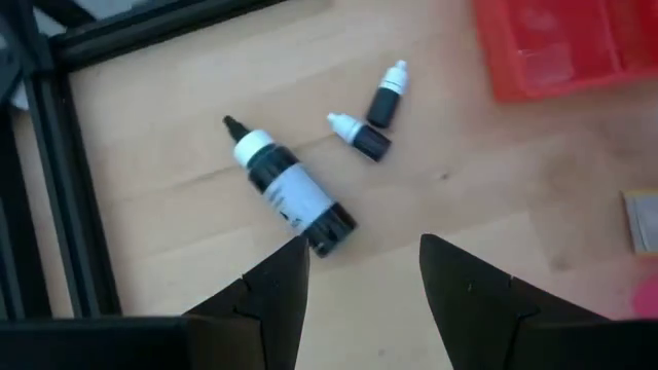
Q1. gripper pushed 5.5 inches where it points... still short of the large dark bottle seen at (289,190)? True or false?
A1. False.

Q2. need to line the fingers up with the large dark bottle seen at (289,190), which way, left or right?
A2. Left.

